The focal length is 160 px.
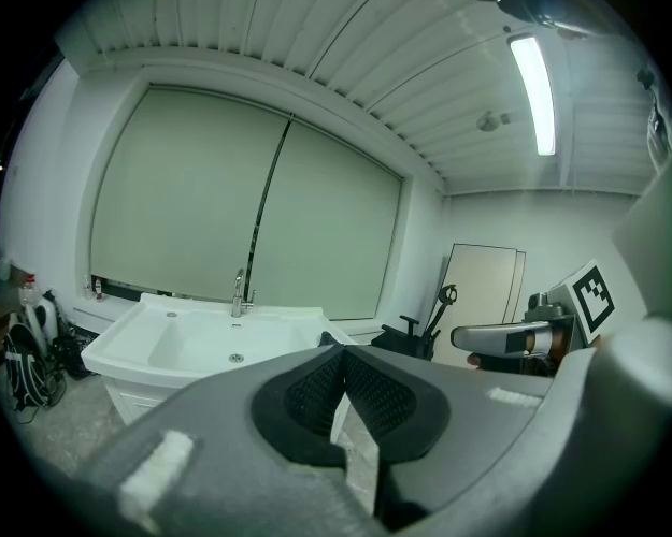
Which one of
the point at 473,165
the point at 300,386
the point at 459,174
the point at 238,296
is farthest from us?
the point at 459,174

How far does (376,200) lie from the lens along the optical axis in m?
1.936

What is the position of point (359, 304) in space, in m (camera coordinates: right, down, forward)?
(0.297, 0.456, 2.007)

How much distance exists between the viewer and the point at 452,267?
193.5 centimetres

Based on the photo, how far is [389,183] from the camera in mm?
2014

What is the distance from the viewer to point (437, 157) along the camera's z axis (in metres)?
1.807

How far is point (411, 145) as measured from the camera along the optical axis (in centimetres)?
175.8

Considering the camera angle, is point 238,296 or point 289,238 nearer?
point 238,296

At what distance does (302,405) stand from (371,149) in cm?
227.4

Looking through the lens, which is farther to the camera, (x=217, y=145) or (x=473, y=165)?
(x=473, y=165)

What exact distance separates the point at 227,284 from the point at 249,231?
500mm

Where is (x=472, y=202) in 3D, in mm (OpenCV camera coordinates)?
(2215, -1075, 2048)

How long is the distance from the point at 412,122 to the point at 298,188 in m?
1.526

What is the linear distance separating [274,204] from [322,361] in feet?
5.025

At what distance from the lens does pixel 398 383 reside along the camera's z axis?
62mm

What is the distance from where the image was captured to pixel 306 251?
158.0 cm

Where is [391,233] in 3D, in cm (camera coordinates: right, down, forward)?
(76.9, -48.3, 213.6)

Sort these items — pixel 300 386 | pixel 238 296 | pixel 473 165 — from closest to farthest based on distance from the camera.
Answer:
pixel 300 386, pixel 238 296, pixel 473 165

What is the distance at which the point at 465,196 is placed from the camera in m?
2.158

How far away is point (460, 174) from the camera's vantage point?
1957 millimetres

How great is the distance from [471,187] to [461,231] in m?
0.755

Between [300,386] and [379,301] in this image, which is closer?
[300,386]

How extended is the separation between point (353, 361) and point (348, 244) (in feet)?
5.755
